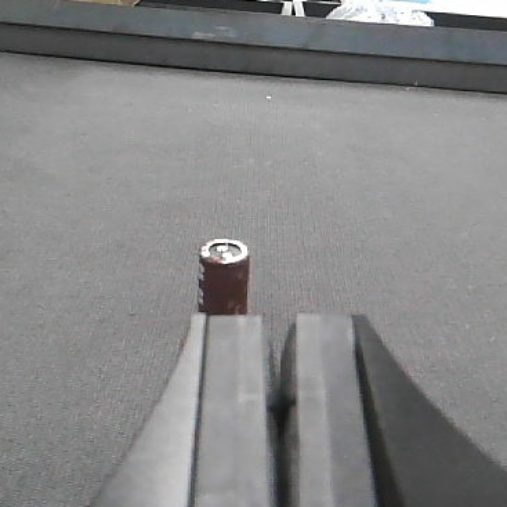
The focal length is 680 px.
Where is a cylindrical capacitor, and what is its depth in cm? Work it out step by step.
Location: (224, 260)
Opposite edges: (200, 276), (248, 277)
Size in the image = sqrt((248 - 200)^2 + (277 - 276)^2) = 48 px
Actual size ≈ 2.8 cm
Depth = focal length * actual size / size in the image = 680 * 2.8 / 48 = 39.7 cm
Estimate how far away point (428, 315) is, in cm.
43.3
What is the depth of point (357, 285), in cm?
45.8
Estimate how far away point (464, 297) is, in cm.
45.6
